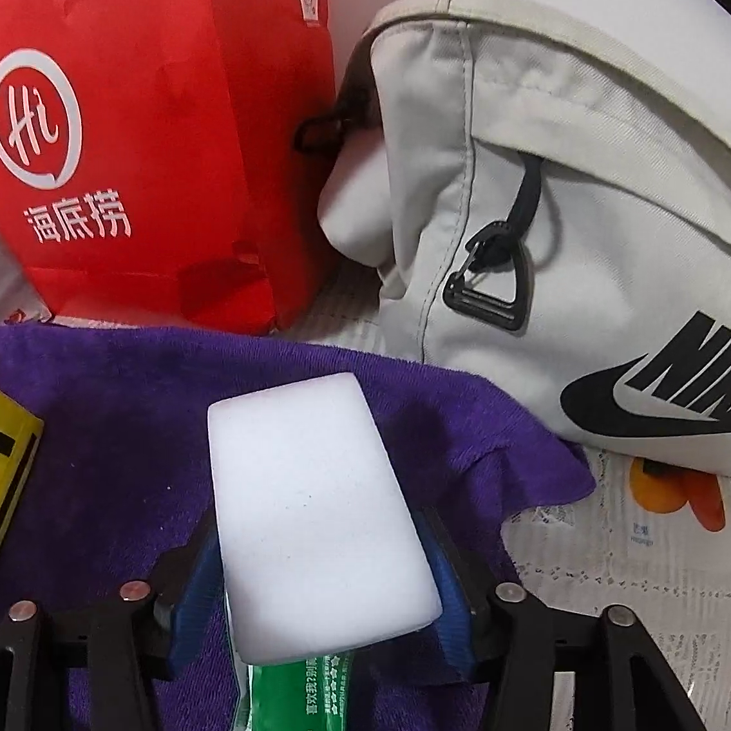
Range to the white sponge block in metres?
around 0.088m

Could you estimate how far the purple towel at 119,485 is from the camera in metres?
around 0.175m

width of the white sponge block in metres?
around 0.048m

